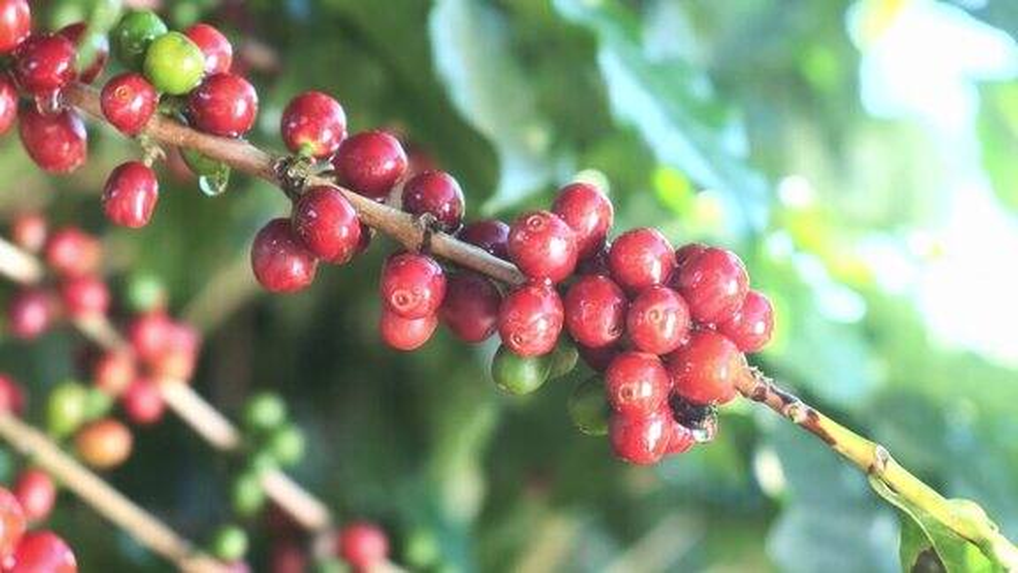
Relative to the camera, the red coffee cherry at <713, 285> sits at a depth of 40.0cm.
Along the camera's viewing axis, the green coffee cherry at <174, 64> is 41.8cm out.
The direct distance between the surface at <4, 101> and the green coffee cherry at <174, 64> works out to 3.6cm.
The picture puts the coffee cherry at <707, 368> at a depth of 39.6cm.
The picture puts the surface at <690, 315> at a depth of 40.3cm.
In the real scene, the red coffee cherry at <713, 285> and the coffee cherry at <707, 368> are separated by 1.7cm, point to point.
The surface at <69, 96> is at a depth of 42.8cm.
